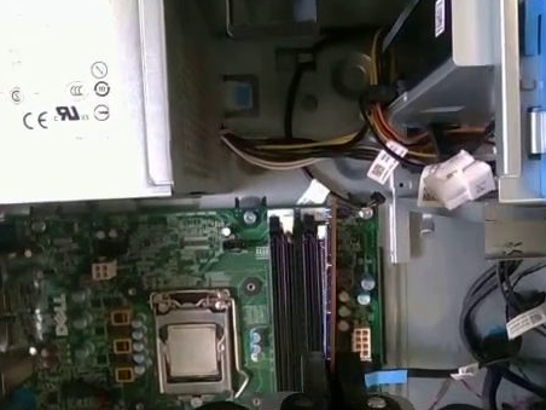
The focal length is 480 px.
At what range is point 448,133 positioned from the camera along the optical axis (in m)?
0.287

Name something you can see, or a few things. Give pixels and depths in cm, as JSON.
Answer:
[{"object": "silver power supply", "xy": [28, 73], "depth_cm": 15.7}, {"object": "processor", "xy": [192, 351], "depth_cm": 29.7}]

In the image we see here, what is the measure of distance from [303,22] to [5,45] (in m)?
0.096

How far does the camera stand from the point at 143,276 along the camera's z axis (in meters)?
0.302

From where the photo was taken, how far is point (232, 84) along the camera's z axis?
30.7 cm

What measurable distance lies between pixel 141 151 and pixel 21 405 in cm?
22.9

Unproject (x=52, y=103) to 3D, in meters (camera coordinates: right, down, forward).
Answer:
(-0.071, -0.032, 0.157)

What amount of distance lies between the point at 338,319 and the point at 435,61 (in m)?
0.171

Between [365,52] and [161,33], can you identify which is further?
[365,52]

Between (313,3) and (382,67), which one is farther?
(382,67)

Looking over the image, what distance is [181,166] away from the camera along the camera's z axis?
6.78 inches

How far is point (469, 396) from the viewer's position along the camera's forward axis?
31.3 cm

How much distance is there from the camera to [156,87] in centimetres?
15.6

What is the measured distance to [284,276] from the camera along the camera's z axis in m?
0.293

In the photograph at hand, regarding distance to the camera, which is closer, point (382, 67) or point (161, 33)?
point (161, 33)

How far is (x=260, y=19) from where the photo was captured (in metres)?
0.157

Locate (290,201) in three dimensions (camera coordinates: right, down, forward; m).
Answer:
(0.011, -0.002, 0.306)

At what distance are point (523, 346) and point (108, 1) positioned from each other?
306 millimetres
